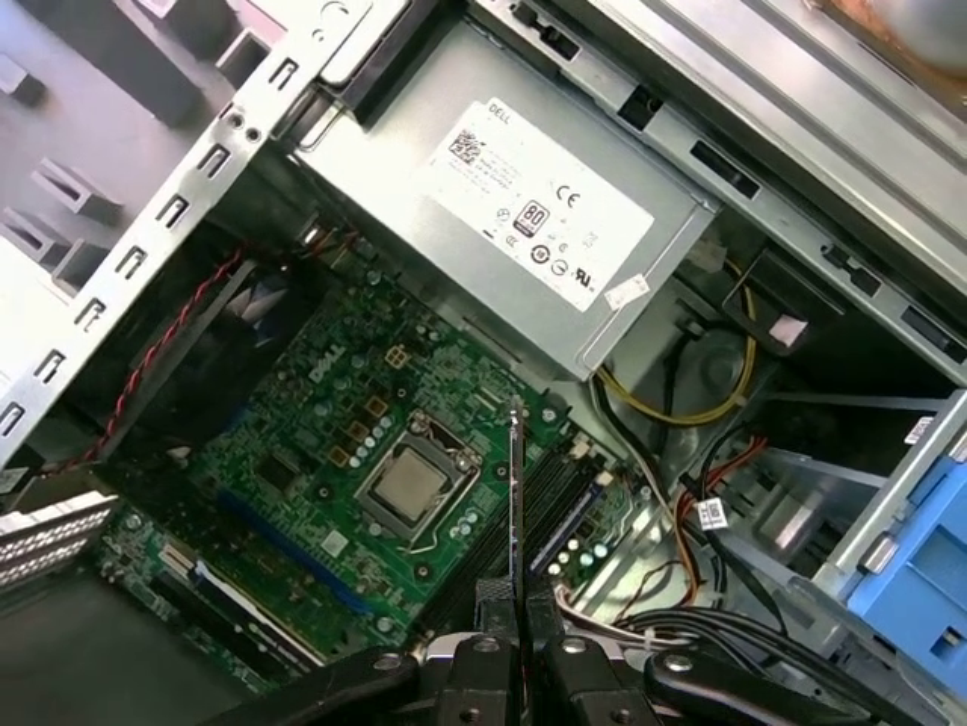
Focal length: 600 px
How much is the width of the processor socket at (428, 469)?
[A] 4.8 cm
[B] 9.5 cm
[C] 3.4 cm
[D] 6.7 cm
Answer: [A] 4.8 cm
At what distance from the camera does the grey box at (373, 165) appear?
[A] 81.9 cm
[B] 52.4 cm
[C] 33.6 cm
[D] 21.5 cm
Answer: [D] 21.5 cm
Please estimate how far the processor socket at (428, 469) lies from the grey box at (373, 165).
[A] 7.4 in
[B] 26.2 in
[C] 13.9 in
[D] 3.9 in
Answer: [A] 7.4 in
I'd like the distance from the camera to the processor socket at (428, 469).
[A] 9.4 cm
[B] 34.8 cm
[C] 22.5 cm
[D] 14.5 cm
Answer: [B] 34.8 cm
